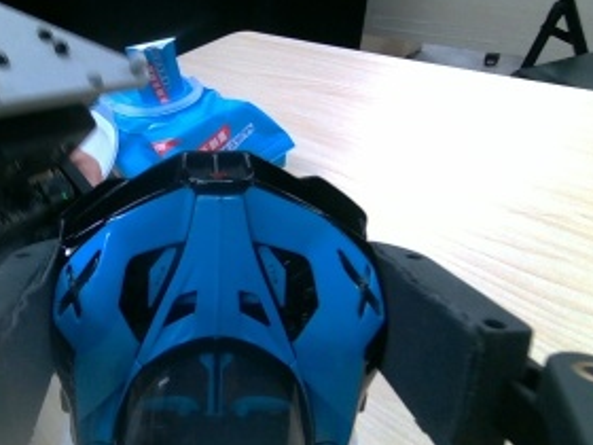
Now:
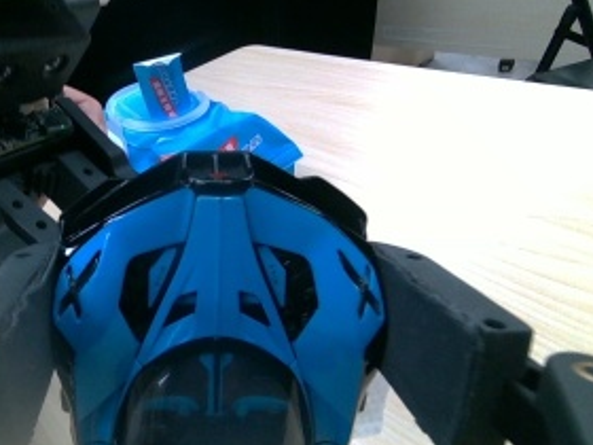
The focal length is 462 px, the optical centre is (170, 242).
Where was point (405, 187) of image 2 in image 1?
[395, 180]
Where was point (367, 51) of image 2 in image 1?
[356, 41]
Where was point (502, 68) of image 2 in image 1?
[488, 62]
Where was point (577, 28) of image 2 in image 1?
[562, 25]
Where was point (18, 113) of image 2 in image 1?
moved
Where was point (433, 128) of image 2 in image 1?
[423, 121]
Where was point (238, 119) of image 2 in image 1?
[231, 107]
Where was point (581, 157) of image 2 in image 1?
[565, 155]
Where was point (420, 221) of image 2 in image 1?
[408, 214]
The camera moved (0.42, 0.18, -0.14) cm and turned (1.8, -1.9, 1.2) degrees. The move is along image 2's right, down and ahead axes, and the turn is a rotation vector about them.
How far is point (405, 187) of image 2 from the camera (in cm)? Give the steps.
Match in image 1: (395, 180)
Lens distortion: small
With the camera's turn undone = (395, 180) rotated by (-1.8, 1.9, -1.2) degrees = (412, 189)
Shift in x = 412 - 405 = 7 px, too small to triangulate
Estimated depth ≈ 34.8 cm
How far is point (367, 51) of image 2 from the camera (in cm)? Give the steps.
Match in image 1: (356, 41)
Lens distortion: small
With the camera's turn undone = (356, 41) rotated by (-1.8, 1.9, -1.2) degrees = (367, 51)
Shift in x = 367 - 367 = 0 px, too small to triangulate
Estimated depth ≈ 137.5 cm
